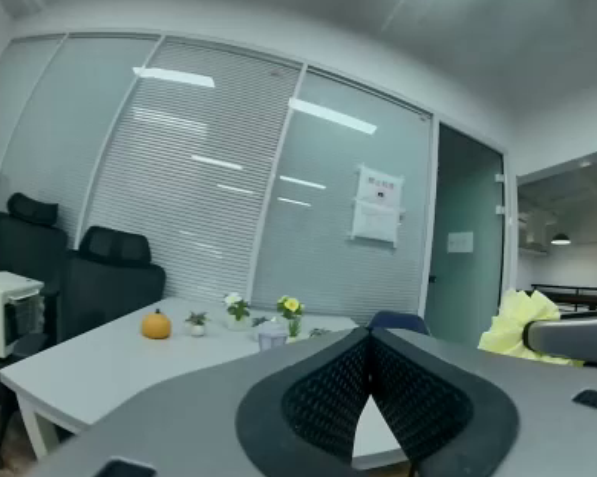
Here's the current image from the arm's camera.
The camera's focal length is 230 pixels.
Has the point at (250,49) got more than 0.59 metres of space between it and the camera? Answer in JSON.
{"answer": true}
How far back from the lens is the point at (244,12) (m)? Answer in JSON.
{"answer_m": 1.46}
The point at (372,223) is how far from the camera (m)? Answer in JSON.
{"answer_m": 1.46}
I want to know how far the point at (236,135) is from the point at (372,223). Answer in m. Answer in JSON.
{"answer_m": 1.05}
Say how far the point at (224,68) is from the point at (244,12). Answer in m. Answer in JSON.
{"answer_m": 0.64}
